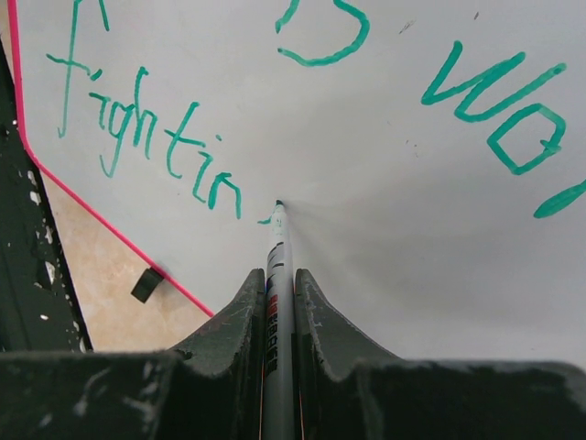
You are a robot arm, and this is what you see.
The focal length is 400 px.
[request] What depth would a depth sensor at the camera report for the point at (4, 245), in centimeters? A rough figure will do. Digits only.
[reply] 31
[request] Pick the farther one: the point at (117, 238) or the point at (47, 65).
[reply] point at (117, 238)
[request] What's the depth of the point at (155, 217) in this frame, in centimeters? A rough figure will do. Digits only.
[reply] 26
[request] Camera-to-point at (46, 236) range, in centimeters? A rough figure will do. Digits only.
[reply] 32
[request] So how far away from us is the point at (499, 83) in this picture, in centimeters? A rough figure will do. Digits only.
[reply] 12
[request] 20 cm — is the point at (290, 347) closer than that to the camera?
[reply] yes
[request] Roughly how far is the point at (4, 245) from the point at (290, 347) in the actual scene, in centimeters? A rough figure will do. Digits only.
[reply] 32
